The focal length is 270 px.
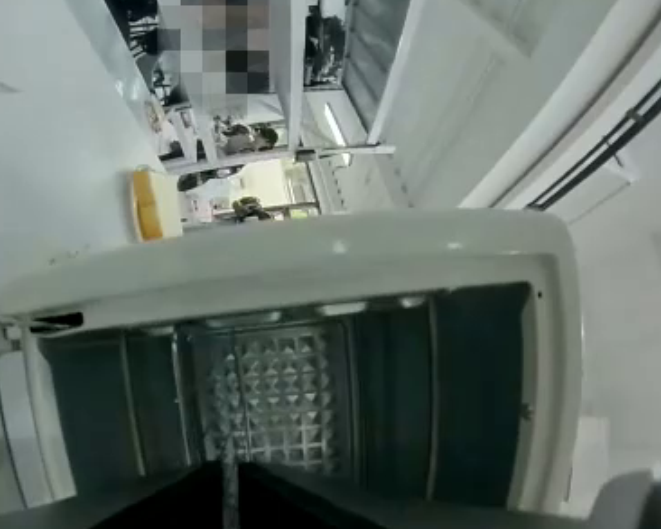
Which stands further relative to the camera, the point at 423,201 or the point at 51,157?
the point at 423,201

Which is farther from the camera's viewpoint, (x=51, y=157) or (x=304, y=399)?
(x=304, y=399)

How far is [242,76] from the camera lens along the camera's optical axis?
63.08 inches

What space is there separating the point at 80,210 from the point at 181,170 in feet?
4.772

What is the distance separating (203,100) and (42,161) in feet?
4.258

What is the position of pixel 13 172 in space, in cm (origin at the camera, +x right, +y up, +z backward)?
(-16.9, 6.8, -8.9)

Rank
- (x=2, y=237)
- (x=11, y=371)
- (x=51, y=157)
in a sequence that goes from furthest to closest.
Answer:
(x=51, y=157) → (x=2, y=237) → (x=11, y=371)

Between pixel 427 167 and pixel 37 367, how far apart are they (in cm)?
332.8

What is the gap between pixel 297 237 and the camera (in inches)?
3.56

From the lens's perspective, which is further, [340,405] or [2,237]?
[340,405]

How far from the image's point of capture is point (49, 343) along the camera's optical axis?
0.075m

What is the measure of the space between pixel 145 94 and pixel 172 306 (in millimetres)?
1976

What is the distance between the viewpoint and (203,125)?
4.025ft

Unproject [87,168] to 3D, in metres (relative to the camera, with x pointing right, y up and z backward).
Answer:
(-0.196, 0.097, -0.175)

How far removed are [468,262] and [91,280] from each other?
140 millimetres

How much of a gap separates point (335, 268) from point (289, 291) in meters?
0.017

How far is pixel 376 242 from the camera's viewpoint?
98 millimetres

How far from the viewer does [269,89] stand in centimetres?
172.5

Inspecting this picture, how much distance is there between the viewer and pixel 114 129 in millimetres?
237

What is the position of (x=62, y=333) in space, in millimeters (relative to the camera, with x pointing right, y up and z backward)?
(-103, -23, -71)

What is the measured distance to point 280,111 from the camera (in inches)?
65.94

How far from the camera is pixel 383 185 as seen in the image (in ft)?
11.736

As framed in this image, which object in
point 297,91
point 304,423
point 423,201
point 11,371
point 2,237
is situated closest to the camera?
point 11,371
